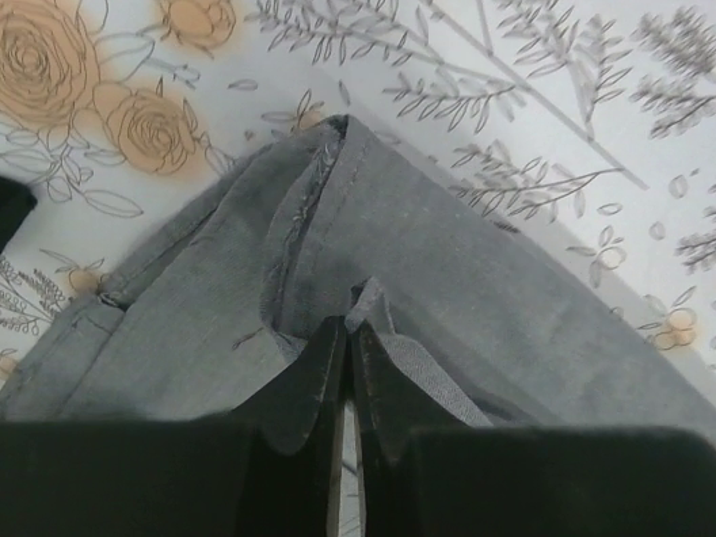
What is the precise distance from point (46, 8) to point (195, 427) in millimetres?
168

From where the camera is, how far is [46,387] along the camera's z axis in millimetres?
213

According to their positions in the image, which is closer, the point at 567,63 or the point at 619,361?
the point at 567,63

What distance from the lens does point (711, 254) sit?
17.3 cm

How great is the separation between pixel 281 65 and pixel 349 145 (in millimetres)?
30

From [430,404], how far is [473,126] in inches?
3.96

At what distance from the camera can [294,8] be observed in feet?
0.487

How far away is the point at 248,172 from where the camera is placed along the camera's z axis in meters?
0.170

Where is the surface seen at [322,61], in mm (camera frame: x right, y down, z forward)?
(-10, -60, 154)

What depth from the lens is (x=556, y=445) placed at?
0.033 metres

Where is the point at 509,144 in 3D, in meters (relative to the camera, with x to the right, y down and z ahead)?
(0.046, -0.038, 0.161)

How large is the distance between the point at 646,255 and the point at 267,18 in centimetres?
14.0

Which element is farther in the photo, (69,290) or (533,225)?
(69,290)

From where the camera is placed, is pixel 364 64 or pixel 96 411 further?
pixel 96 411

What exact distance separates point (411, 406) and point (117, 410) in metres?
0.168

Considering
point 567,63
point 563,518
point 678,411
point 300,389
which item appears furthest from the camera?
point 678,411

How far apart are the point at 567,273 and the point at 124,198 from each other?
0.152m

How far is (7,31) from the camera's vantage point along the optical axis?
6.16 inches

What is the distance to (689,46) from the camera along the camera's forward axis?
146 mm

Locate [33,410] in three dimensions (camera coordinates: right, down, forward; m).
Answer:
(-0.136, 0.059, 0.219)

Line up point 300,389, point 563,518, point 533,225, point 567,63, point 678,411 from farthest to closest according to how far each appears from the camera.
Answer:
point 678,411
point 533,225
point 567,63
point 300,389
point 563,518

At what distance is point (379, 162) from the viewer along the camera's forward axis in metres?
0.165

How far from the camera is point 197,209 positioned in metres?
0.178
